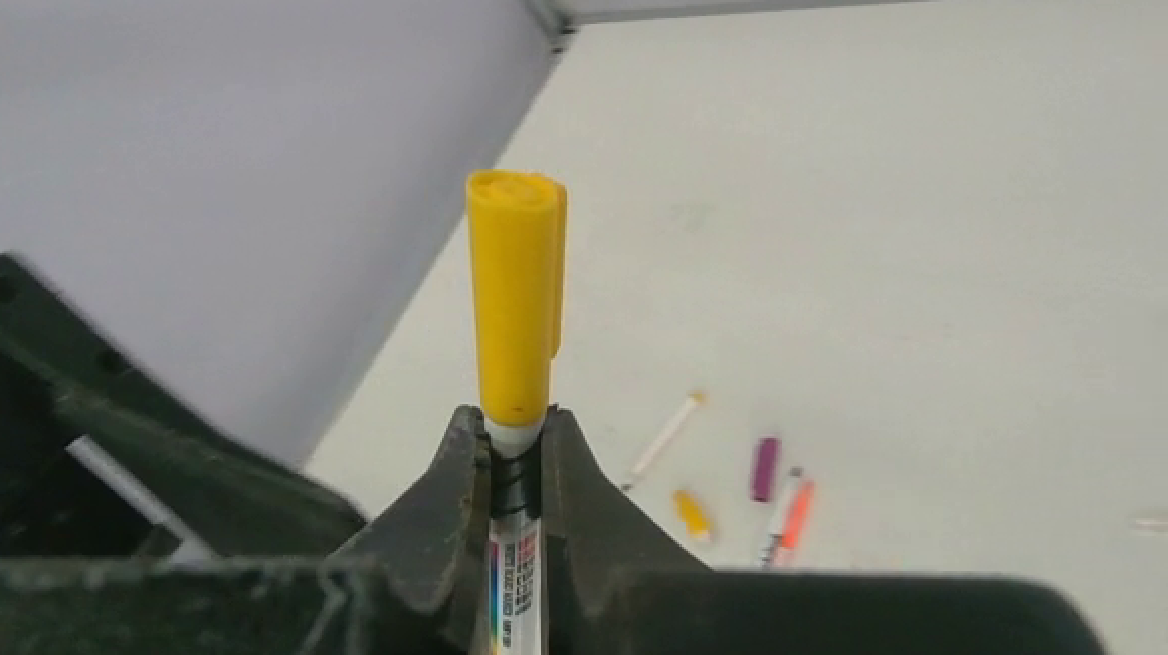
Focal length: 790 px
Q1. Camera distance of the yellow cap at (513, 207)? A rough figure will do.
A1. Roughly 10 centimetres from the viewpoint.

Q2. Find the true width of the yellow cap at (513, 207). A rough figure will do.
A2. Around 1 centimetre across.

